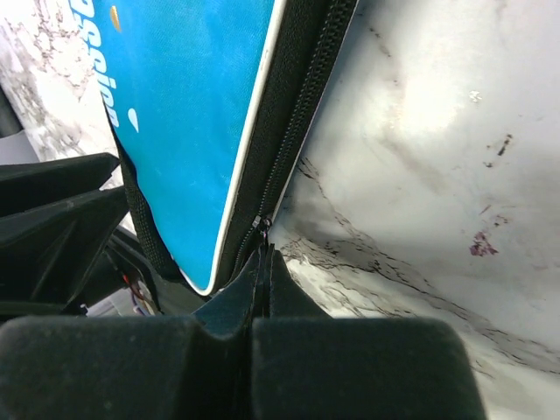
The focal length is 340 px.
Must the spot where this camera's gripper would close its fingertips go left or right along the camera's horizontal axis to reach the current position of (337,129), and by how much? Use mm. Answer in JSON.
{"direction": "right", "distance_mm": 25}

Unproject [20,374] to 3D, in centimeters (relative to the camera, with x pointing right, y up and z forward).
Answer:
(-2.4, -1.5, 3.1)

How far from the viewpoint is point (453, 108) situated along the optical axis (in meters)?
0.088

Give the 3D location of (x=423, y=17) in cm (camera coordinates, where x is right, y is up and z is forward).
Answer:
(3.5, 4.8, 8.3)

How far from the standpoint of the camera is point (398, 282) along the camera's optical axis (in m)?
0.130

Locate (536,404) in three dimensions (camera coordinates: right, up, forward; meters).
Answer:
(0.084, -0.063, 0.112)

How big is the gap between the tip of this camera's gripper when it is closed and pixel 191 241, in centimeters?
4.0

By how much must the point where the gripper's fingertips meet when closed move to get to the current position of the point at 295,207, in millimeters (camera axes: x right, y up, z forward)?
(12, 21, 5)

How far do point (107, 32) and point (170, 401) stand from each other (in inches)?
5.32

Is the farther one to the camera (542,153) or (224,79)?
(224,79)

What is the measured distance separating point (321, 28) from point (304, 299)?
0.233 ft

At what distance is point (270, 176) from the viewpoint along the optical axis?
0.121 metres

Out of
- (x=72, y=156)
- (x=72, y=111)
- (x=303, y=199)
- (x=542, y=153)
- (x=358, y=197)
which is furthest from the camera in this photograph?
(x=72, y=156)

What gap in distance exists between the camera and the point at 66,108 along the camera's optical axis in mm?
335

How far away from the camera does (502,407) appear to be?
0.402 feet

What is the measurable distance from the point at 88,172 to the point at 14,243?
58 millimetres

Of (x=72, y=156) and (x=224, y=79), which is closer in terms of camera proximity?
(x=224, y=79)

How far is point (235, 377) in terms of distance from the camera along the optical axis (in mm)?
54

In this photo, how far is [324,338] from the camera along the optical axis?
0.108 ft

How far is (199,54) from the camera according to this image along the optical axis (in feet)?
0.337

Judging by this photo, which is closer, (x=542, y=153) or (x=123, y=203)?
(x=542, y=153)

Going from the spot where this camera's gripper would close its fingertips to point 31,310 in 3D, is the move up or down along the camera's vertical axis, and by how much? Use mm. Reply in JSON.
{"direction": "down", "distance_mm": 34}

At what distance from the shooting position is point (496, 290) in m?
0.103

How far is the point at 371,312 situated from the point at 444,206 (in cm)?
6.6

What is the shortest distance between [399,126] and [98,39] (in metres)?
0.116

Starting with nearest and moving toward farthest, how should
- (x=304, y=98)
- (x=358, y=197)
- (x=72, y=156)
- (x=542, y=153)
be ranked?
(x=542, y=153) → (x=304, y=98) → (x=358, y=197) → (x=72, y=156)

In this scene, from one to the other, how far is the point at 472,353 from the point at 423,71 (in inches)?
3.83
